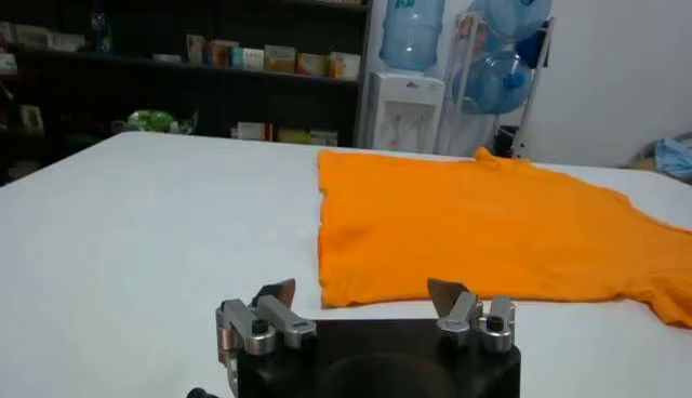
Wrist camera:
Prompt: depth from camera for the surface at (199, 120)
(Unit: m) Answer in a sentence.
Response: That's 1.86 m.

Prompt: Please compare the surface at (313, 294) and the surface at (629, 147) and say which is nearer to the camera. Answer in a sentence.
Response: The surface at (313, 294) is closer to the camera.

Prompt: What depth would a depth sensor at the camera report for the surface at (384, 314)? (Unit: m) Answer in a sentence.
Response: Its depth is about 0.31 m.

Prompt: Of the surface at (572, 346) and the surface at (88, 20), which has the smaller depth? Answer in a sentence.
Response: The surface at (572, 346) is the nearer one.

